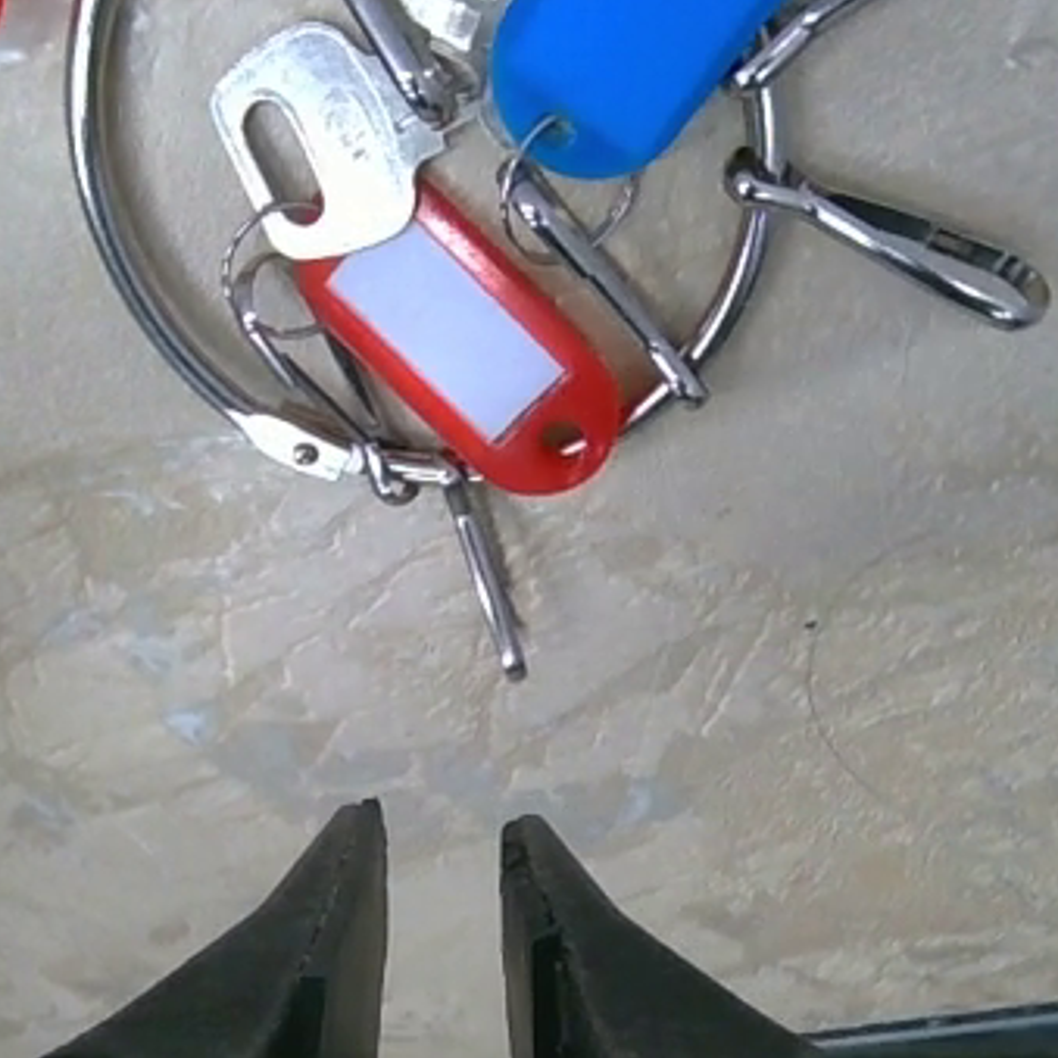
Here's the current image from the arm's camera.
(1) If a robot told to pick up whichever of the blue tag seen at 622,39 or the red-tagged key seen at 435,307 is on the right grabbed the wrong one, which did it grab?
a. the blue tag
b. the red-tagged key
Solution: b. the red-tagged key
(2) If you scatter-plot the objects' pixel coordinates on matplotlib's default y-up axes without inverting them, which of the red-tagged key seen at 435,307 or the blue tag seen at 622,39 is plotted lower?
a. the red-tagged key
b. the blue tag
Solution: b. the blue tag
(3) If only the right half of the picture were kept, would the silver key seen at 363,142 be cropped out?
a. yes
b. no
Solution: a. yes
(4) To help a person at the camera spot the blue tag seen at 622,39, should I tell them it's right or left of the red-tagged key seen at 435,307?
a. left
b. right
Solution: b. right
